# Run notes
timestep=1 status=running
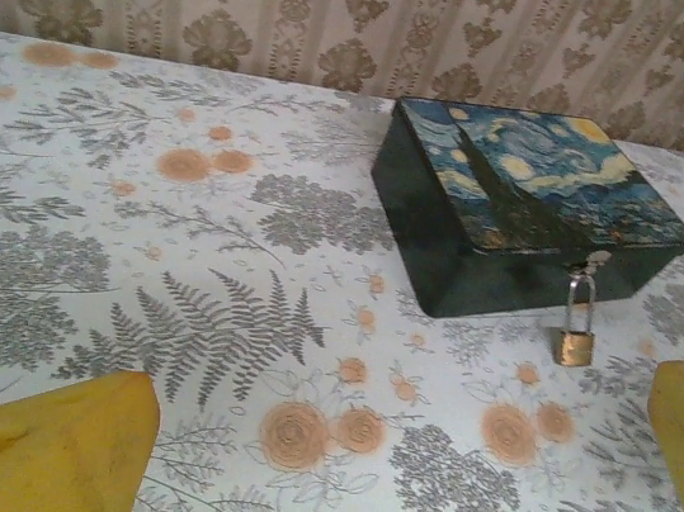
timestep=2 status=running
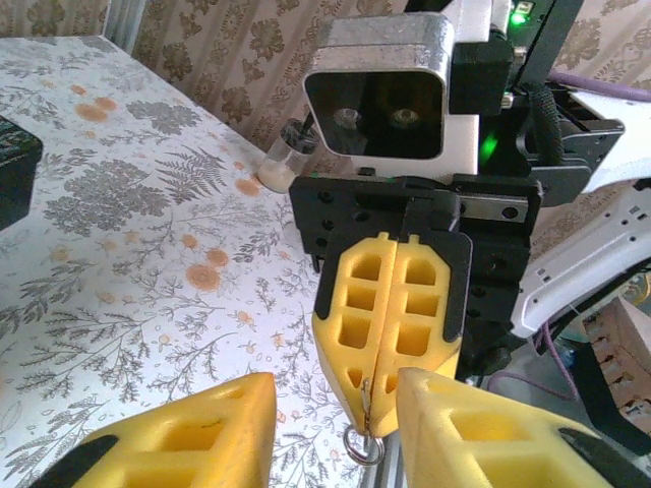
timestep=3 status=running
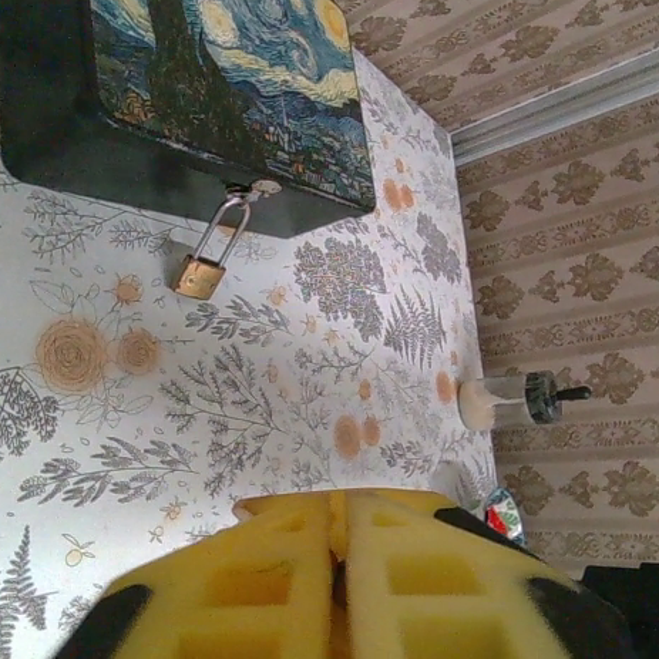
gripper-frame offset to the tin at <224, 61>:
63 mm left, 66 mm up, 281 mm forward
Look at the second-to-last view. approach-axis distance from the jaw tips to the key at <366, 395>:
20 mm
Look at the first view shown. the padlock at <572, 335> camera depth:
391 mm
